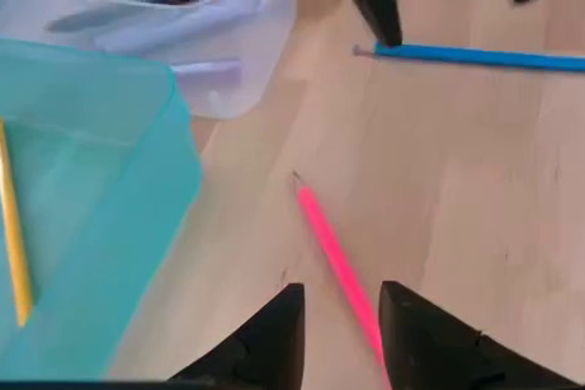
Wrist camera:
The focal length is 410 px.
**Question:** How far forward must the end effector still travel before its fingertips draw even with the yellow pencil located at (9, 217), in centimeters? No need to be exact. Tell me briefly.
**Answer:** 12 centimetres from the fingertips.

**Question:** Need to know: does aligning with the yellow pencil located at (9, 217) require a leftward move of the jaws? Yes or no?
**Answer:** yes

